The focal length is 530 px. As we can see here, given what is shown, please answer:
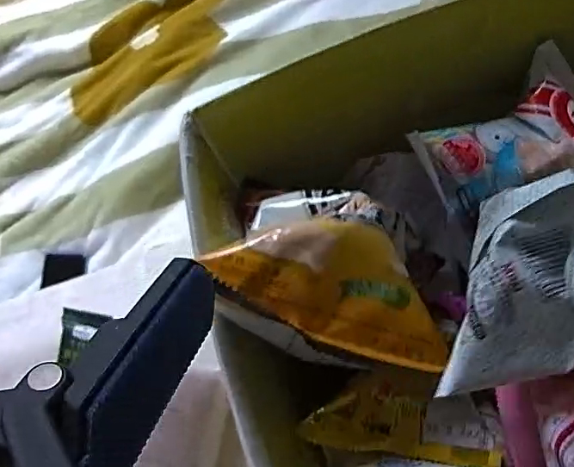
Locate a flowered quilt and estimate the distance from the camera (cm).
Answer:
(95,20), 77.4 cm

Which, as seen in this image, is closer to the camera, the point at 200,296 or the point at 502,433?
the point at 200,296

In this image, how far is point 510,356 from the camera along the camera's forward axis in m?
0.17

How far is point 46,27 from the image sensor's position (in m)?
0.79

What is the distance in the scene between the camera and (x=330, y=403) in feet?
0.78

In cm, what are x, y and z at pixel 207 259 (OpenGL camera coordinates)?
(-3.1, -1.1, -20.6)

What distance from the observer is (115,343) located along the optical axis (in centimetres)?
9.6

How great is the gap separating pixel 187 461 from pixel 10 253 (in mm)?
496

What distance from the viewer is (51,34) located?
0.79 metres

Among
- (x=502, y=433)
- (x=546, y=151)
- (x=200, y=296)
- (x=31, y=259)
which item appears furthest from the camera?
(x=31, y=259)

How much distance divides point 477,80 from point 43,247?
23.22 inches

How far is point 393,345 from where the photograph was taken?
0.706 feet

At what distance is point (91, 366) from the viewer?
0.294 feet

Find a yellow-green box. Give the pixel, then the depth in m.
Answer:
[354, 80], 0.272 m

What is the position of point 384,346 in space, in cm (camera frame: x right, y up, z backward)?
(3.8, -4.7, -21.4)

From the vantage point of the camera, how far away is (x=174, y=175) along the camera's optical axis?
2.077 feet

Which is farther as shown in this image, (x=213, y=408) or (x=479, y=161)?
(x=213, y=408)

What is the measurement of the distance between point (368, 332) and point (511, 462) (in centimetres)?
8.2

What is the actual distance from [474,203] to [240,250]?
0.403 feet
